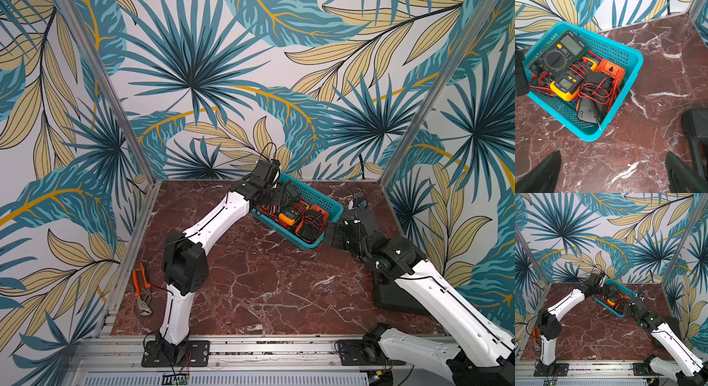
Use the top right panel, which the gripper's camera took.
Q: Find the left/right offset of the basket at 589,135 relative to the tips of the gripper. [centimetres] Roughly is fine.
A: left 5 cm
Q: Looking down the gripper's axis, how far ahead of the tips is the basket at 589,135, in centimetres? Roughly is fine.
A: about 12 cm
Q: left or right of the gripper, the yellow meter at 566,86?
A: left
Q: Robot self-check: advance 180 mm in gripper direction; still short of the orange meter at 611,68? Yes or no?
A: yes
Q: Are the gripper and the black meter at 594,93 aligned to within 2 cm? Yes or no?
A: no
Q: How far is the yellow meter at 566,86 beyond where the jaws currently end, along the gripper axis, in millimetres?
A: about 214 mm
